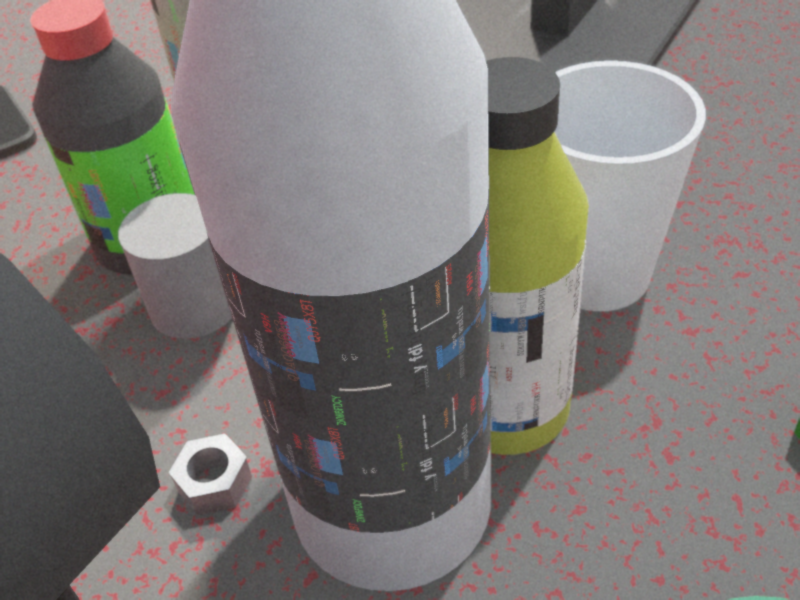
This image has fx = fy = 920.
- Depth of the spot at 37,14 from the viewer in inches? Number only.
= 15.2
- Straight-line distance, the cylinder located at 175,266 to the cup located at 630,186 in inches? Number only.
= 7.4
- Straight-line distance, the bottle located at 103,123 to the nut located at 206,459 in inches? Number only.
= 5.9
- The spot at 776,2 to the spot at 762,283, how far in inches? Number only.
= 10.2
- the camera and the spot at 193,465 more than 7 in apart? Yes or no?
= Yes.
